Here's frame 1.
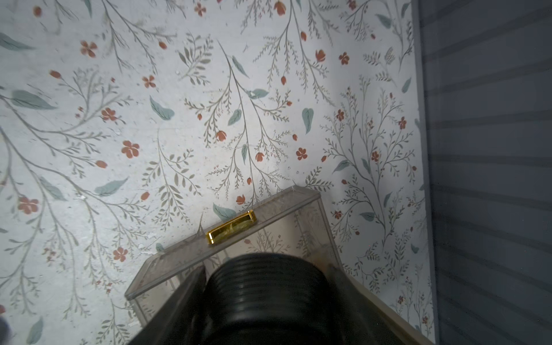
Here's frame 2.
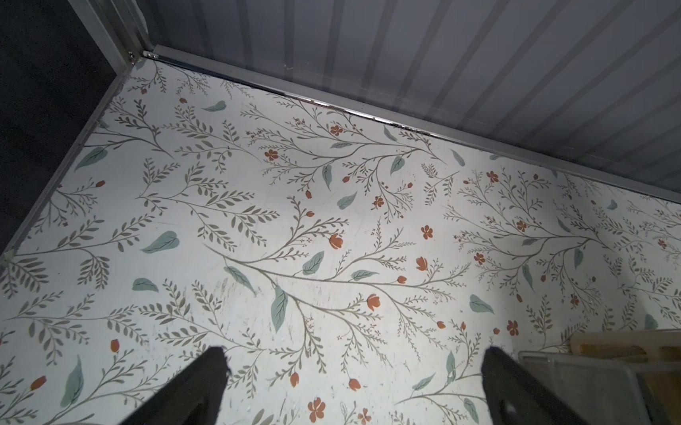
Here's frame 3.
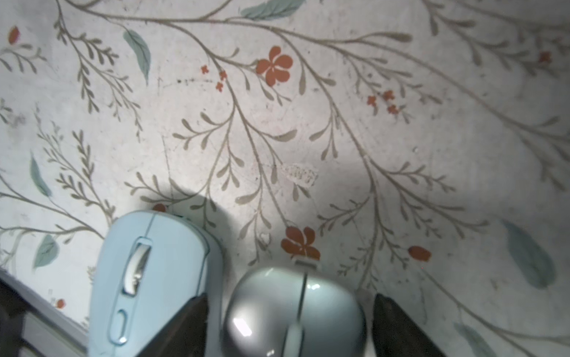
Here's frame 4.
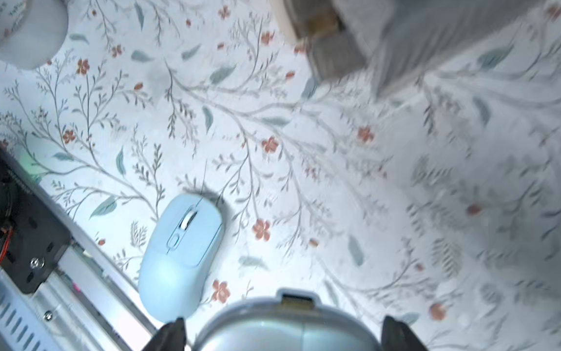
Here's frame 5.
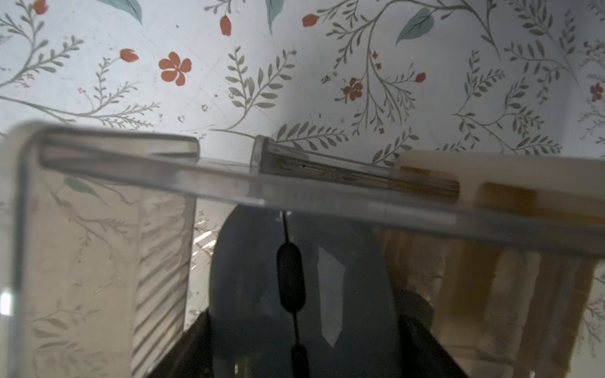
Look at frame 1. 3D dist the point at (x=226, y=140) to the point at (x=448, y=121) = 39.4 cm
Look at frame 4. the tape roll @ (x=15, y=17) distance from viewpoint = 37.9 cm
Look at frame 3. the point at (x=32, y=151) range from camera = 15.4 cm
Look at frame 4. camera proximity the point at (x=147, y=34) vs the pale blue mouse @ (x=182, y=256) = The pale blue mouse @ (x=182, y=256)
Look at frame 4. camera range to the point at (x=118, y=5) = 37.3 cm
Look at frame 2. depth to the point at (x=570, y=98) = 35.2 cm
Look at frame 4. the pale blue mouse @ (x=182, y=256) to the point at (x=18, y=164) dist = 24.7 cm
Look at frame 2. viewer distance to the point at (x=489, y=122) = 41.1 cm
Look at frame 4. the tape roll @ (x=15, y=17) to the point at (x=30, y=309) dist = 30.7 cm
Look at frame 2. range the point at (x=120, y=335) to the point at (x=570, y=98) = 57.5 cm
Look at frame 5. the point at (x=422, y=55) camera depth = 17.7 cm
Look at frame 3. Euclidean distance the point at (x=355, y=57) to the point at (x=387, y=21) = 1.6 cm
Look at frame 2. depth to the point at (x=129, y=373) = 23.2 cm
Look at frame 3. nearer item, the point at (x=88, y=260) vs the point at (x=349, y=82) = The point at (x=349, y=82)
